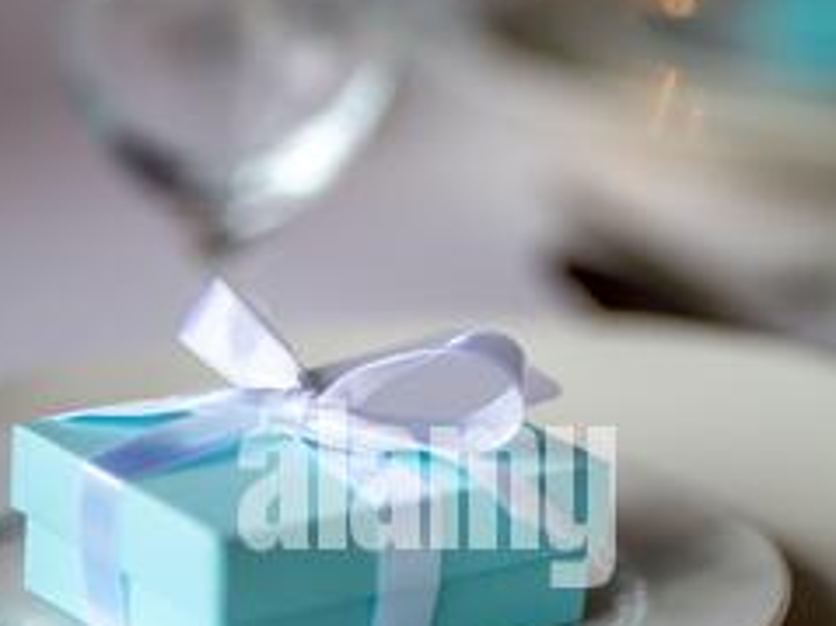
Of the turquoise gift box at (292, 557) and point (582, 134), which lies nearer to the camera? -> turquoise gift box at (292, 557)
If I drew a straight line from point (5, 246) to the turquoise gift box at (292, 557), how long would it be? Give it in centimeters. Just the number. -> 37.8
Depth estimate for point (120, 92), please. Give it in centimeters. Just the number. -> 99.2
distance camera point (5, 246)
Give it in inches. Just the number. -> 39.6
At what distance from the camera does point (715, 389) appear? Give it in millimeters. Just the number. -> 828
